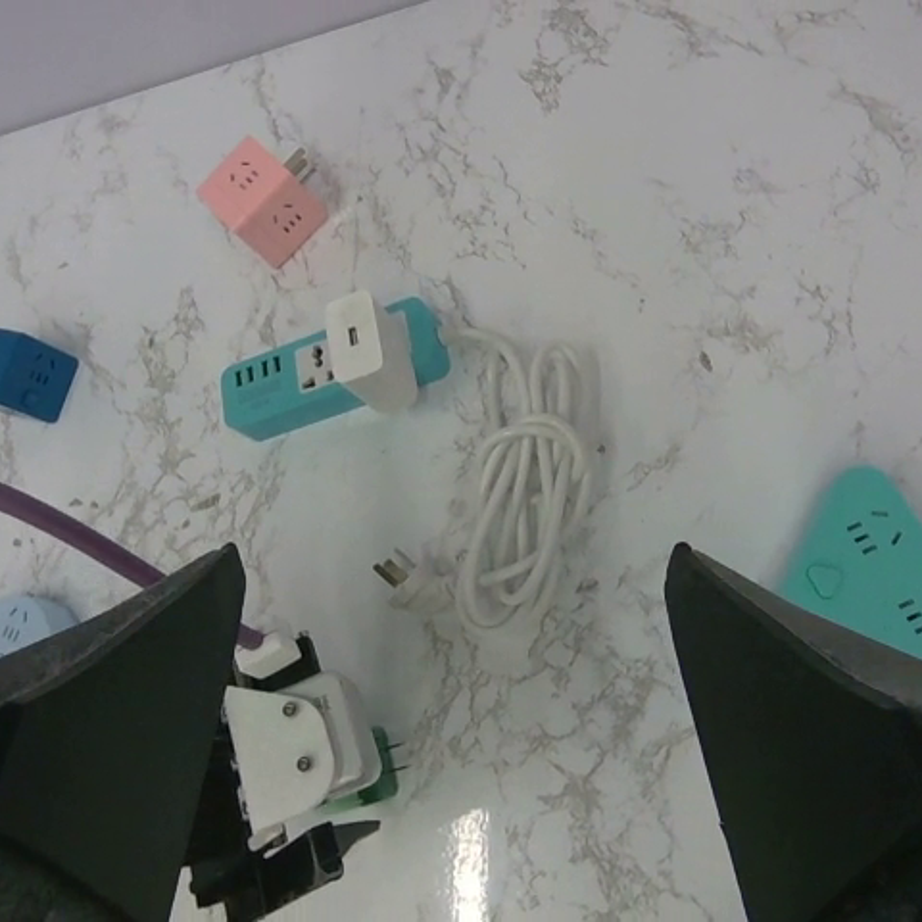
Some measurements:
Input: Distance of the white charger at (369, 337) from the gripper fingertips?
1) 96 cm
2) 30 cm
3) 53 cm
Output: 2) 30 cm
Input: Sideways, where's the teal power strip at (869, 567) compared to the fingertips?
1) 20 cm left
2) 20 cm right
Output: 2) 20 cm right
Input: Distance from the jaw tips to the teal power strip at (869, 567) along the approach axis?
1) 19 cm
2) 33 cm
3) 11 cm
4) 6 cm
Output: 3) 11 cm
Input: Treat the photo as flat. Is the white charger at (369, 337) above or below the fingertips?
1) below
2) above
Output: 2) above
